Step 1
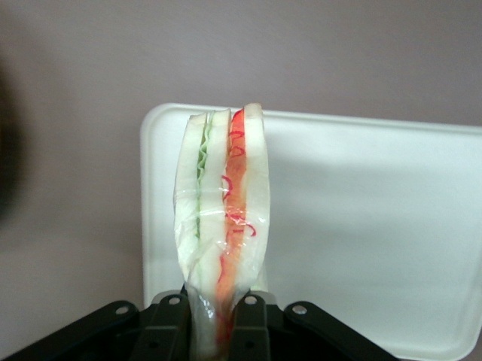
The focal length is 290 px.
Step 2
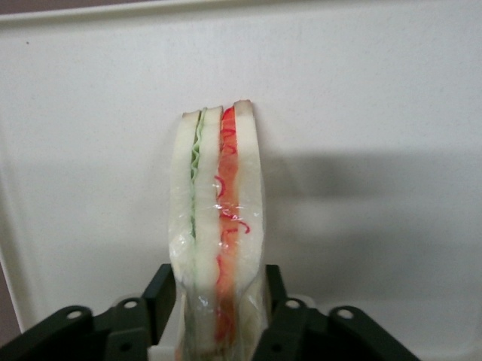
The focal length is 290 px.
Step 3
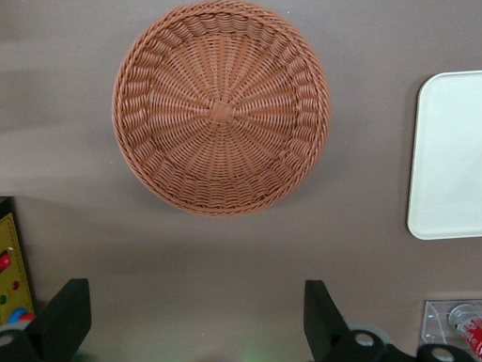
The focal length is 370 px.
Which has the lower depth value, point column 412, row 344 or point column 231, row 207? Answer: point column 231, row 207
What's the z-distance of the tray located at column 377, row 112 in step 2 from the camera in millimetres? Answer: 187mm
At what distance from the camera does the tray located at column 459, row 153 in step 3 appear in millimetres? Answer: 569mm
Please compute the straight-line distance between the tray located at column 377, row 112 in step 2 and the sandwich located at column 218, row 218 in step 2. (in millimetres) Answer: 125mm
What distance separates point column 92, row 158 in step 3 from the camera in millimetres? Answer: 560mm
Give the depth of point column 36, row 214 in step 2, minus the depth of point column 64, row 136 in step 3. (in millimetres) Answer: -324mm
